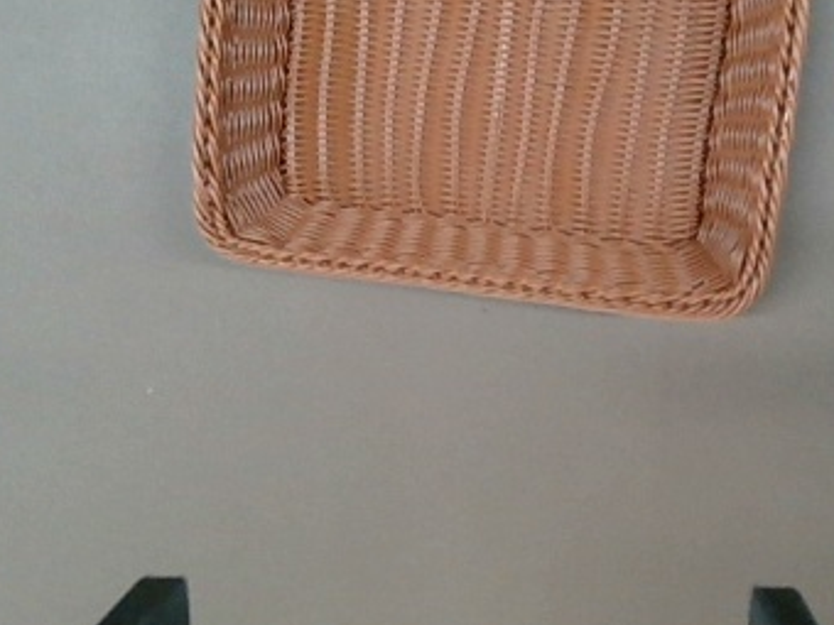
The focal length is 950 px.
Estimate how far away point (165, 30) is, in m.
0.610
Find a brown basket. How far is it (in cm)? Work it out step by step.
Pixel: (508, 79)
Edge pixels: (203, 42), (792, 113)
Size in the image = √((792 - 203)² + (113 - 42)²) = 593 px
Physical size ≈ 34.3 cm
Depth = focal length · physical size / size in the image = 950 · 34.3 / 593 = 54.9 cm
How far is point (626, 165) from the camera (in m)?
0.609
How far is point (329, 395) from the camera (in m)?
0.645
